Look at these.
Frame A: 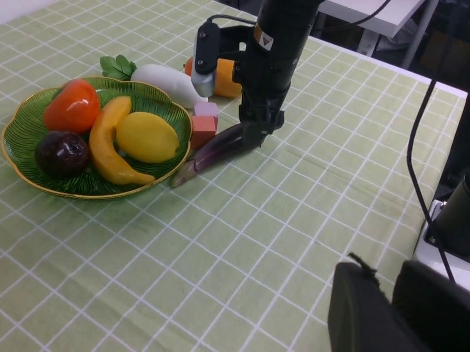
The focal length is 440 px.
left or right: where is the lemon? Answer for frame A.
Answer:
left
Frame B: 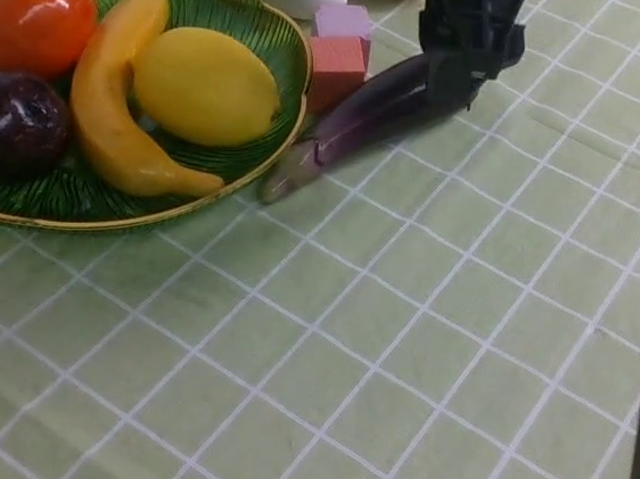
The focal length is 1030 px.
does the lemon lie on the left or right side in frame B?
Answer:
left
